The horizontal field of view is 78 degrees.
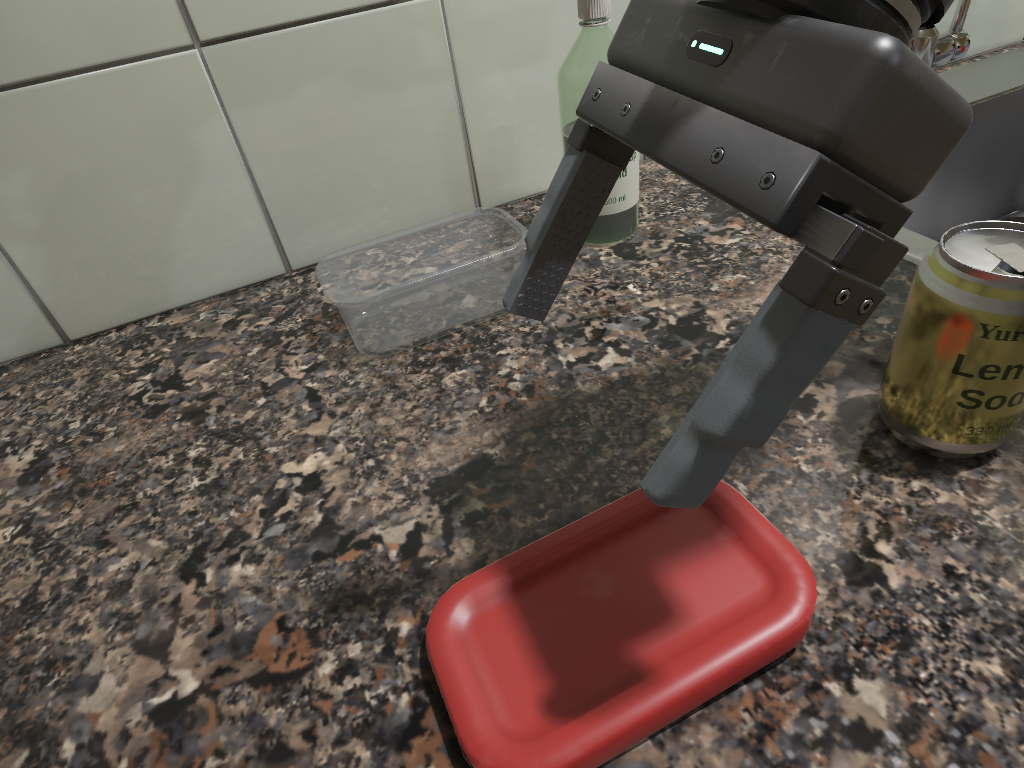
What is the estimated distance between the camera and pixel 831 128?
148mm

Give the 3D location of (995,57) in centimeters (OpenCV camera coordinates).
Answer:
(62.7, -42.3, 81.7)

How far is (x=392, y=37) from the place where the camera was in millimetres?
542

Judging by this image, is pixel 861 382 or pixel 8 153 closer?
pixel 861 382

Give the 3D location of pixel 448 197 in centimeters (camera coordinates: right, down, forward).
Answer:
(-6.5, -19.0, 64.3)

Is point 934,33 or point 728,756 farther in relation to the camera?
point 934,33

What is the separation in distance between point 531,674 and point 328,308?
38.6cm

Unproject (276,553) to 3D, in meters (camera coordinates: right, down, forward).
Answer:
(-0.133, 0.096, 0.356)

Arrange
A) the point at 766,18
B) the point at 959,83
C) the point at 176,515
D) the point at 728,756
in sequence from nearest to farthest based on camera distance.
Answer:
the point at 766,18 < the point at 728,756 < the point at 176,515 < the point at 959,83

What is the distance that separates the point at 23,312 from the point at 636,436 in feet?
1.730

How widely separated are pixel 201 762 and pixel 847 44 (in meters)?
0.348

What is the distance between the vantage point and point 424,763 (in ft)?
0.859

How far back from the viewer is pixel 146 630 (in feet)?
1.079

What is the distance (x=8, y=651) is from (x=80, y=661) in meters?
0.046

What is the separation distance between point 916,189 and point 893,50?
0.138 ft

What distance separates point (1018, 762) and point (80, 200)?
2.212 feet

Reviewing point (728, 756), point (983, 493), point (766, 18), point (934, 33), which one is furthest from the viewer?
point (934, 33)

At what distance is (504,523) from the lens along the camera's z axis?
351mm

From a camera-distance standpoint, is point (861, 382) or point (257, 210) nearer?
point (861, 382)

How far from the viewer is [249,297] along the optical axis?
23.36 inches

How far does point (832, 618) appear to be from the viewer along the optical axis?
0.938 feet

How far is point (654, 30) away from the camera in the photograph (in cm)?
20.4

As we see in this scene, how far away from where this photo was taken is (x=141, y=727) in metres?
0.290
